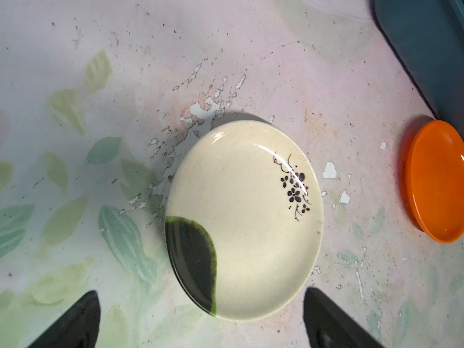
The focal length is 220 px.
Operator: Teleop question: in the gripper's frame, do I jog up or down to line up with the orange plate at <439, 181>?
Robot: down
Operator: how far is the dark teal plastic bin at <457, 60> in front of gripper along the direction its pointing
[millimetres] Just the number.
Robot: 214
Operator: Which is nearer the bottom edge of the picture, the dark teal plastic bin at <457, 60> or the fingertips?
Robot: the fingertips
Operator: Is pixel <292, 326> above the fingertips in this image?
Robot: no
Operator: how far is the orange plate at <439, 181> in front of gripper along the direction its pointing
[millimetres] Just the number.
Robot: 205
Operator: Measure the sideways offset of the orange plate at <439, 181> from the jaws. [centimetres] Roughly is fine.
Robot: right: 33
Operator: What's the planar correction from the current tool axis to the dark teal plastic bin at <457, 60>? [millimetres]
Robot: right: 294, then up: 77
